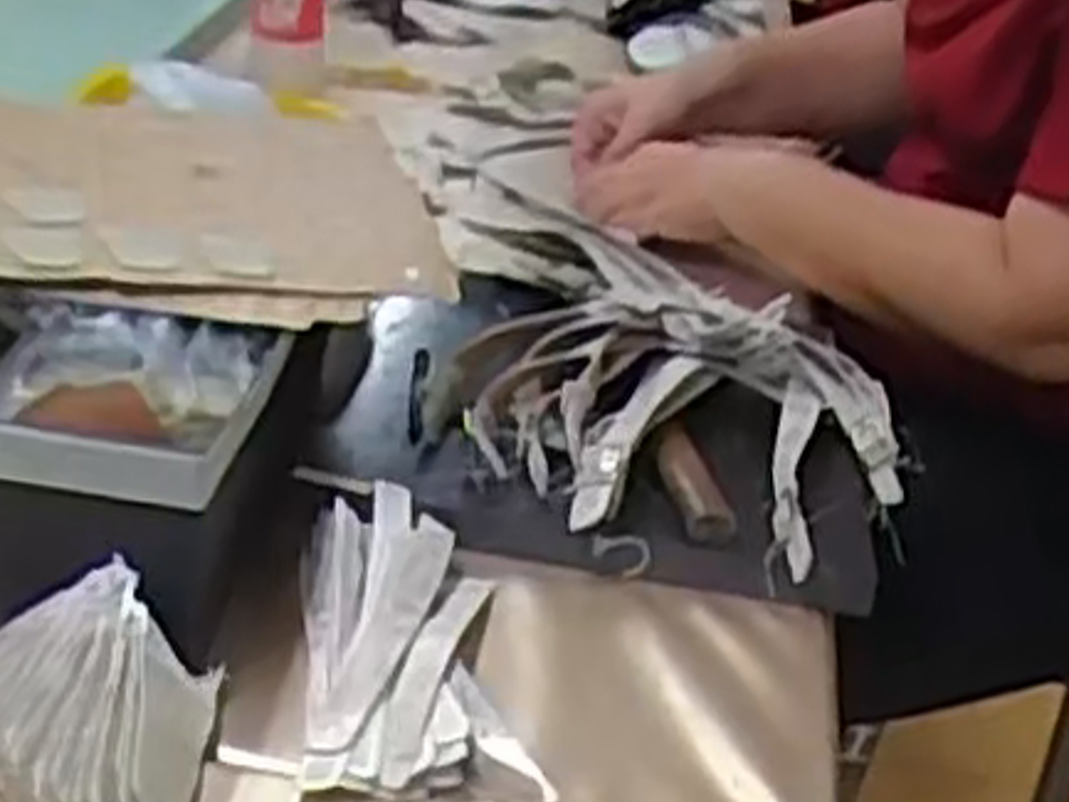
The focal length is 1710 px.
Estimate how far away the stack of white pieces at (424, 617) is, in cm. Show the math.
Endpoints: (398, 484), (398, 798)
Actual size ≈ 14.0 cm
Apparent size = 798 - 484 = 314 px
Depth = focal length · actual size / apparent size = 1710 · 14.0 / 314 = 76.2 cm
